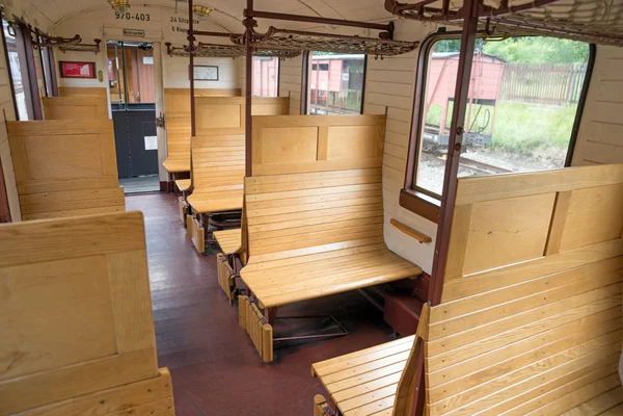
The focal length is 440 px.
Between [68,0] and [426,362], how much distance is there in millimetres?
6943

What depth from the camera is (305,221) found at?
4160 mm

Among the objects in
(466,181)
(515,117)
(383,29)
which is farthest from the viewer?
(383,29)

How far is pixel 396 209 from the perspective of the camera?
4438 millimetres

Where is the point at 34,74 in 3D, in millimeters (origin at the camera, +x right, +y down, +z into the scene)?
(-2878, -1388, 4539)

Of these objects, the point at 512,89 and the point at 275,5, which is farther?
the point at 275,5

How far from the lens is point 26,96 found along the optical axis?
4.36 m

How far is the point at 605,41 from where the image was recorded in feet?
7.41

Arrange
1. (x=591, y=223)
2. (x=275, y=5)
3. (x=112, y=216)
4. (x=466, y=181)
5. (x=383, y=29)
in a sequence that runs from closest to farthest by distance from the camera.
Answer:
(x=112, y=216) → (x=466, y=181) → (x=591, y=223) → (x=383, y=29) → (x=275, y=5)

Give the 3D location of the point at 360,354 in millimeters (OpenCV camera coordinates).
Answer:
(322, 953, 2852)

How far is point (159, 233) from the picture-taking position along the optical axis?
20.2ft

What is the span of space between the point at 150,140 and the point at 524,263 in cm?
814

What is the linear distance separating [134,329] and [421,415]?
1.33 m

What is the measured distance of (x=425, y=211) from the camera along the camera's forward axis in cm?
394

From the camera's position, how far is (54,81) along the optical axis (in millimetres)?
6316

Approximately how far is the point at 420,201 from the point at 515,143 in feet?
3.15

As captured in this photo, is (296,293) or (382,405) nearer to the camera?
(382,405)

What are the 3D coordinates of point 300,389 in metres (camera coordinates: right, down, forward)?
(-0.08, 1.35, 3.24)

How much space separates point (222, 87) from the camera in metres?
8.55

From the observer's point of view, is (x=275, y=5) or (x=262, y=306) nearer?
(x=262, y=306)

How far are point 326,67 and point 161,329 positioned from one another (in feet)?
12.7

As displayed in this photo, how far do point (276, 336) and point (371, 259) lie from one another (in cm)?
116

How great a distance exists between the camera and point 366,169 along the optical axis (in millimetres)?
4512
